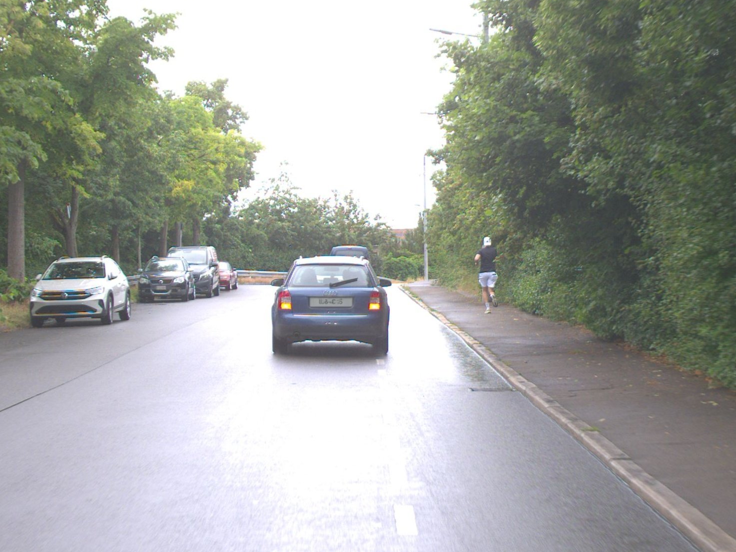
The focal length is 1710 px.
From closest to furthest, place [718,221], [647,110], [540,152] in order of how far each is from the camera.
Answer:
[718,221]
[647,110]
[540,152]

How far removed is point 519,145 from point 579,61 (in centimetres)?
462

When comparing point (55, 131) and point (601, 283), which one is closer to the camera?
point (601, 283)

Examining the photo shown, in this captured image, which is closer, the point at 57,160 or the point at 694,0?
the point at 694,0

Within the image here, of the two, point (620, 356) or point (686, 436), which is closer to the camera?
point (686, 436)

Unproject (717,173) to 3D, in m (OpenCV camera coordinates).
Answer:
(3.30, -0.97, 16.15)

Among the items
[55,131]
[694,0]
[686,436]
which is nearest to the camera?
[686,436]

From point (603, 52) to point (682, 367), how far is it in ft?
16.6

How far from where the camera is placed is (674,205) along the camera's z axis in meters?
19.4

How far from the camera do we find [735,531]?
9101mm

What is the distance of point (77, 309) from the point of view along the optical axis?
3716 cm

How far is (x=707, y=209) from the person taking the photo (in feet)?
54.6

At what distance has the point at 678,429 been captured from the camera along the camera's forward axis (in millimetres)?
13965

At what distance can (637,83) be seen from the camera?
18028mm

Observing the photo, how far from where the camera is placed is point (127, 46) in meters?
40.7

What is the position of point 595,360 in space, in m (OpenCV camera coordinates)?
(3.01, 1.12, 22.62)

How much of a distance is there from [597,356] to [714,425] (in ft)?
30.9

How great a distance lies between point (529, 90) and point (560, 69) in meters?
3.75

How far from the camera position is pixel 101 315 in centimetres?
3713

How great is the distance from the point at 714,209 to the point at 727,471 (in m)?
5.89

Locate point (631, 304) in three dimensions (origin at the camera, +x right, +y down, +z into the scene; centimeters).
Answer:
(367, 40, 2388)

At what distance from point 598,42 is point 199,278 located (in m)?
40.8

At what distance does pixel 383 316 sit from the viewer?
24209 millimetres
